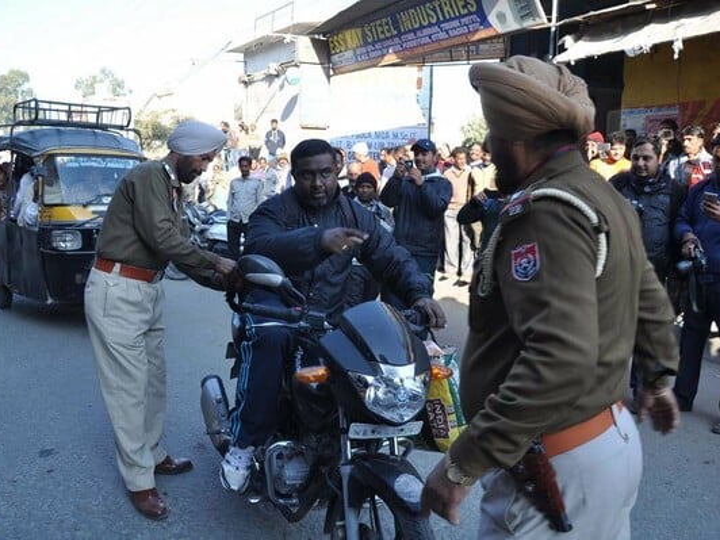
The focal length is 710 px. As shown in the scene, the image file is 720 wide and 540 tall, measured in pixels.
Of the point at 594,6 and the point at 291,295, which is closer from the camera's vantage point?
the point at 291,295

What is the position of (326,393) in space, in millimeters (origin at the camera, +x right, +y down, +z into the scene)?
(-125, 463, 2666)

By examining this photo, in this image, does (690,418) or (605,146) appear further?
(605,146)

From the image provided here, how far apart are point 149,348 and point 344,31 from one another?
1504 centimetres

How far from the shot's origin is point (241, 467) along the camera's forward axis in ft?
10.6

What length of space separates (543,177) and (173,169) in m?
2.51

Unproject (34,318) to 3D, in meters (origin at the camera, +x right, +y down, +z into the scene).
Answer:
(-3.83, 0.57, 8.38)

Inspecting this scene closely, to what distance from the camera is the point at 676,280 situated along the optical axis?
501cm

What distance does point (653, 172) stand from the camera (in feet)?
16.3

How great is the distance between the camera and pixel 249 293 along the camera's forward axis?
344cm

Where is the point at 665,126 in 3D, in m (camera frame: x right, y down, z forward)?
(3.56, -1.68, 8.23)

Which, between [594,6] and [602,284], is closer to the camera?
[602,284]

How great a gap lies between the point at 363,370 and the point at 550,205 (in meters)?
1.01

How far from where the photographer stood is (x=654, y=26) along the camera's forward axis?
8.30 metres

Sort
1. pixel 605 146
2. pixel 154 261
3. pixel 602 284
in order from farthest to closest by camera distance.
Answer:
pixel 605 146, pixel 154 261, pixel 602 284

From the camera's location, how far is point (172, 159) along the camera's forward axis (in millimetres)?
3683

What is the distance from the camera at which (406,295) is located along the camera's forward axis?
10.5 ft

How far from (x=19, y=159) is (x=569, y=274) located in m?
8.86

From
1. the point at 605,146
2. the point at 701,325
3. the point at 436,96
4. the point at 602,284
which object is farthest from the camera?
the point at 436,96

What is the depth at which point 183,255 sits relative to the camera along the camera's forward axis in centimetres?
348

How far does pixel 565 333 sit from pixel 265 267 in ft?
4.72

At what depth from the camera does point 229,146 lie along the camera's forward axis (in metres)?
20.4

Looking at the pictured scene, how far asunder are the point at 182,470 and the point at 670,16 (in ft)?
24.6
